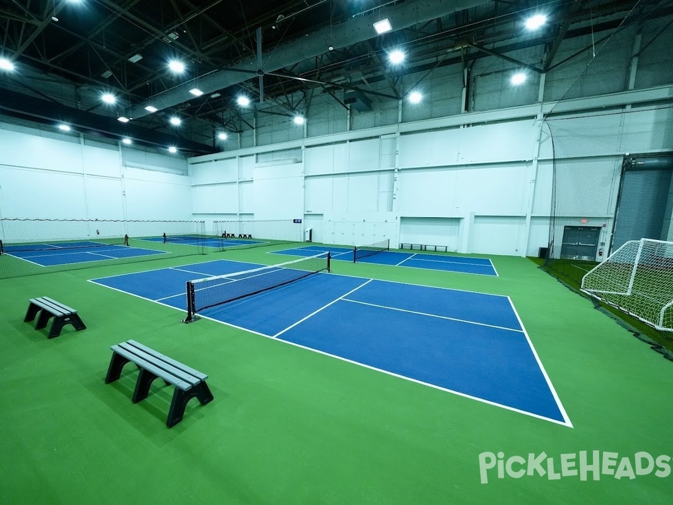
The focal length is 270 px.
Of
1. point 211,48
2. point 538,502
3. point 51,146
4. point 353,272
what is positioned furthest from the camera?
point 51,146

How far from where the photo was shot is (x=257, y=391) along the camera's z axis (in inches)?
144

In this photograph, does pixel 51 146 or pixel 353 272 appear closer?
pixel 353 272

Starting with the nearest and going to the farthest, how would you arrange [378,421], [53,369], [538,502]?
[538,502] < [378,421] < [53,369]

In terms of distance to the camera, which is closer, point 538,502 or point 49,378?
point 538,502

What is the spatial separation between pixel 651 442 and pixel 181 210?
3492 centimetres

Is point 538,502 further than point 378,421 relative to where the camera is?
No

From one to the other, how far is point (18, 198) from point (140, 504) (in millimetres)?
27893

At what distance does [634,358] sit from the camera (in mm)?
5026

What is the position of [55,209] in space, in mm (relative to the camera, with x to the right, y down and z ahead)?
(-22292, -3424, 20387)

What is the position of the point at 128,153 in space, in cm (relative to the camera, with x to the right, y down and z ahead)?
(-1989, -944, 2493)

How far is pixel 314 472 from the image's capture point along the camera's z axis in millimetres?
2519

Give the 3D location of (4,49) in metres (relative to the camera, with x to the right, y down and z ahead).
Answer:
(-17.20, -10.48, 13.21)

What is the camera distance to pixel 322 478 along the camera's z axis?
8.08 feet

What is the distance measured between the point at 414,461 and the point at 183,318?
5.48m

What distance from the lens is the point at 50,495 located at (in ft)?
7.17

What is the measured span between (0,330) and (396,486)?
7777 mm

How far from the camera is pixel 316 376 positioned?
409cm

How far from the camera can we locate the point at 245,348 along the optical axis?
4.86 m

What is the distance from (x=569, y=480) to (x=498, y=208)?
1815cm

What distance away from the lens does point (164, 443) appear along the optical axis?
2.75 meters

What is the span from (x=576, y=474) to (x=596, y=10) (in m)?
19.8

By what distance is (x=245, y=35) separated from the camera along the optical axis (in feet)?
47.1
